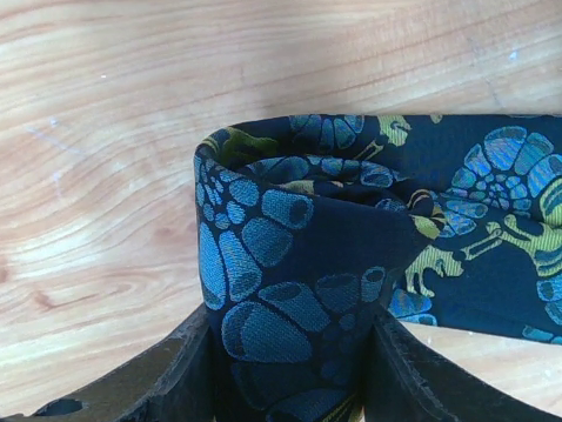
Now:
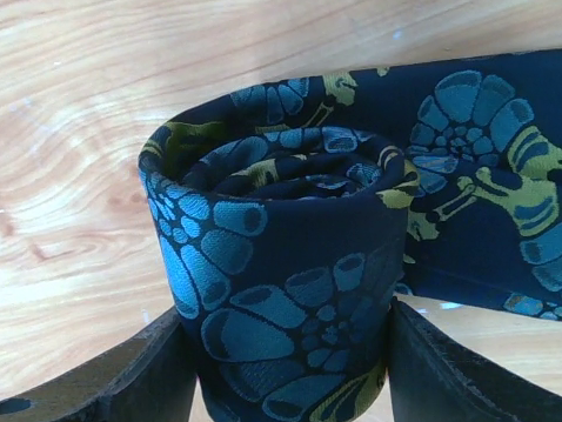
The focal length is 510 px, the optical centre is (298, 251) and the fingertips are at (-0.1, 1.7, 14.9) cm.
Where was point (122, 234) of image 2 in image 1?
[169, 269]
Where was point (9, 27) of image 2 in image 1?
[39, 34]
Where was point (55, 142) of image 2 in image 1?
[89, 167]
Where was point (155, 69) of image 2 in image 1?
[237, 85]
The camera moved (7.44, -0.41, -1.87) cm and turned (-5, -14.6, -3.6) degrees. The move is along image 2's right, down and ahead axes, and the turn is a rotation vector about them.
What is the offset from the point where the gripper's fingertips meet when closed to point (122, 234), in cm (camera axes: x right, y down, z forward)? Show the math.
Match in image 1: (169, 269)
Lens distortion: small
Corrected for the turn = (169, 269) rotated by (5, 14.6, 3.6) degrees = (302, 221)
Disparity in x = 302 - 122 = 180 px
Pixels from centre = 302 - 298 = 4 px
Depth = (focal length * move right - pixels from centre * move ahead) / disparity = (510 * 7.44 - 4 * (-1.87)) / 180 = (3794.4 - (-7.48)) / 180 = 3801.88 / 180 = 21.1 cm
Right of the camera = (x - centre x) * depth / focal length = (122 - 298) * 21.1 / 510 = -7.3 cm
Down from the camera = (y - centre y) * depth / focal length = (234 - 251) * 21.1 / 510 = -0.7 cm
Offset = (right, down, depth) - fingertips = (-7.3, -0.7, 21.1) - (-0.1, 1.7, 14.9) = (-7.2, -2.4, 6.2) cm
Is that point where the fingertips would close? no
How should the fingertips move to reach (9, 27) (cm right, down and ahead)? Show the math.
Match in image 1: (39, 34)
Lens distortion: small
Corrected for the turn = (39, 34) rotated by (5, 14.6, 3.6) degrees = (194, -10)
Disparity in x = 194 - 9 = 185 px
Pixels from centre = 194 - 298 = -104 px
Depth = (focal length * move right - pixels from centre * move ahead) / disparity = (510 * 7.44 - (-104) * (-1.87)) / 185 = (3794.4 - 194.48) / 185 = 3599.92 / 185 = 19.5 cm
Right of the camera ~ -11.2 cm
Down from the camera ~ -8.7 cm
Offset = (right, down, depth) - fingertips = (-11.2, -8.7, 19.5) - (-0.1, 1.7, 14.9) = (-11.1, -10.4, 4.6) cm
Is that point where the fingertips would close? no
